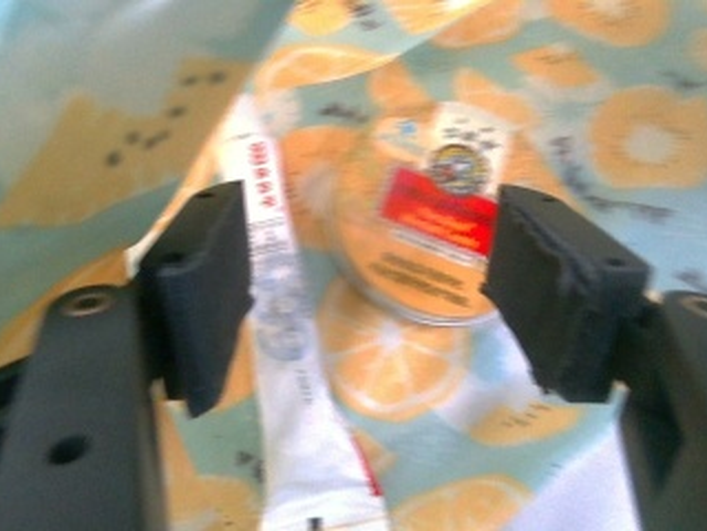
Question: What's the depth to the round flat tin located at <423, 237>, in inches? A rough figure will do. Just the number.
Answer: 6

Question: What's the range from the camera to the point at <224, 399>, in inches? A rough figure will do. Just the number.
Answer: 6

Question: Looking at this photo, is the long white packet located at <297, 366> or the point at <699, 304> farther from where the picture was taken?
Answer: long white packet located at <297, 366>

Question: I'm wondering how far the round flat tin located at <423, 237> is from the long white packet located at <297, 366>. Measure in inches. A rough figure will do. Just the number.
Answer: 2

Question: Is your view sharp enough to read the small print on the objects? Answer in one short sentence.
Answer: No, the image is too blurry to read the small print.

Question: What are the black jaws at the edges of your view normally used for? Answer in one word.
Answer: Gripping

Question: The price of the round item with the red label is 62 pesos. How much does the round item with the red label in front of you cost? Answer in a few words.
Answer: 62 pesos

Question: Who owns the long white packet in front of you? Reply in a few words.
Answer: Can't tell from the photo.

